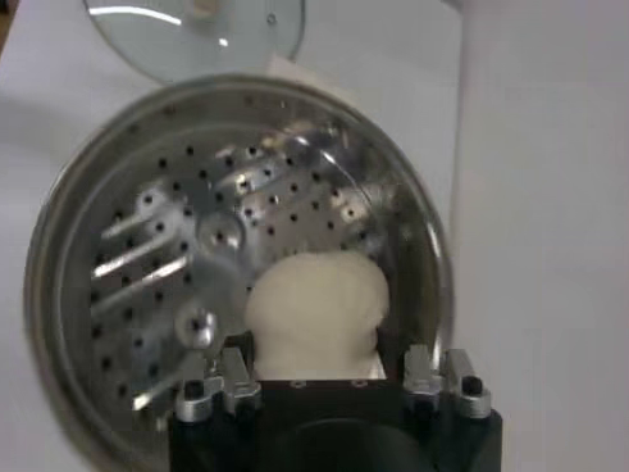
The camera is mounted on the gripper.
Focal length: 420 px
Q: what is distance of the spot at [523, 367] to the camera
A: about 48.2cm
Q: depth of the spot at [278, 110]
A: about 32.9cm
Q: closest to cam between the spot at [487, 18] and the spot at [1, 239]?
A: the spot at [1, 239]
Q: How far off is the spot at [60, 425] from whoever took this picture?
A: about 22.5cm
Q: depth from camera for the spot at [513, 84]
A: about 60.8cm
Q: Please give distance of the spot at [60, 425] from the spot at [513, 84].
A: about 65.2cm
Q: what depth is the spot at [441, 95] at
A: about 67.1cm
